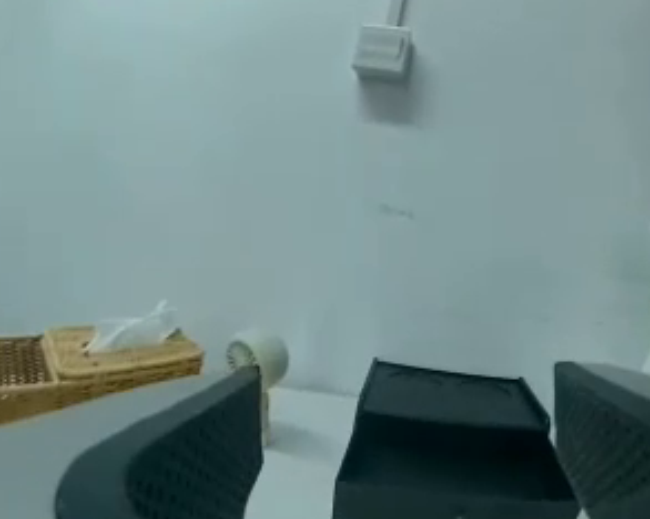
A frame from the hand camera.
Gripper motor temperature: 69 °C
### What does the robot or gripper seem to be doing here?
Possibly handling a black container

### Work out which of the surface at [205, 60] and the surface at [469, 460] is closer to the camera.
surface at [469, 460]

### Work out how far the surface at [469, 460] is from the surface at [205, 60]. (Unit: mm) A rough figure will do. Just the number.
847

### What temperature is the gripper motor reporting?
The gripper motor is reporting 69 °C.

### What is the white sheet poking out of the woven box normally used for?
Wiping hands, faces or spills

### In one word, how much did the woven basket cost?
Unknown

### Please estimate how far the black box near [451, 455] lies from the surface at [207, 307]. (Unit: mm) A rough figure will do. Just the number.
490

